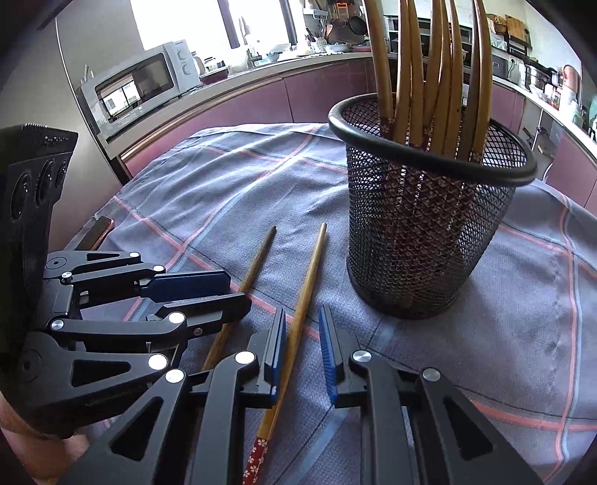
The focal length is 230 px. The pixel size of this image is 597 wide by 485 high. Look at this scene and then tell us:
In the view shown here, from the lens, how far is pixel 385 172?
0.065 m

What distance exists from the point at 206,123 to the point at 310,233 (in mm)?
655

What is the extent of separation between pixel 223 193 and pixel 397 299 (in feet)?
0.636

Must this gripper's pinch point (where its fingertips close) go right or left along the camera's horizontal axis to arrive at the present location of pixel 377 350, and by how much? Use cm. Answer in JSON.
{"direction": "right", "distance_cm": 3.9}

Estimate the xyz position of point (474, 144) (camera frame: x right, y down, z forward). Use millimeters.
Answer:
(84, -55, 76)

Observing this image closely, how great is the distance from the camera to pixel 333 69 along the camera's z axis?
976mm

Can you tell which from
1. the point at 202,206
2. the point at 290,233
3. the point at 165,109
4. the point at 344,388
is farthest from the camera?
the point at 165,109

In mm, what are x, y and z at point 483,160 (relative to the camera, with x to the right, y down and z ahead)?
(89, -48, 77)

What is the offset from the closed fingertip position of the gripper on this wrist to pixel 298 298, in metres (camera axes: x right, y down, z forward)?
(-0.002, -0.012, 0.008)

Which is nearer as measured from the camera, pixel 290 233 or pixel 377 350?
pixel 377 350

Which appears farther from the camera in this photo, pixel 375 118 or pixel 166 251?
pixel 166 251

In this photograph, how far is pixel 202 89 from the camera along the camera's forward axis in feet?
1.686

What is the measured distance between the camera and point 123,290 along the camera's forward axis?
104mm

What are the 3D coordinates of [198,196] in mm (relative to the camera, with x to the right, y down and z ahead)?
(-112, -69, 229)

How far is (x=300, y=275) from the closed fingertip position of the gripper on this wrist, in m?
0.031

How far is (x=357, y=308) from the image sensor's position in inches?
4.96

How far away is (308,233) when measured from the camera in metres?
0.169

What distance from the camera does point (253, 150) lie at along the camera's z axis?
269 mm

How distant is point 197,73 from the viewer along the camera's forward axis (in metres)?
0.620

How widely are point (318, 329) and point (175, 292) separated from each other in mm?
88

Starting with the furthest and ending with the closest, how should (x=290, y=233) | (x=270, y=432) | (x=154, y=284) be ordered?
(x=290, y=233) → (x=154, y=284) → (x=270, y=432)

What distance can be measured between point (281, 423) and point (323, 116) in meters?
1.334

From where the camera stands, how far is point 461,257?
76mm

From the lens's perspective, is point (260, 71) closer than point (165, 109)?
No

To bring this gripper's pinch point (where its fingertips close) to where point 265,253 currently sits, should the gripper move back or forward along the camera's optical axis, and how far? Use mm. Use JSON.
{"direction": "forward", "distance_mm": 35}

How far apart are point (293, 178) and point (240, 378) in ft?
0.617

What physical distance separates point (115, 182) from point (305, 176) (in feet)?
1.518
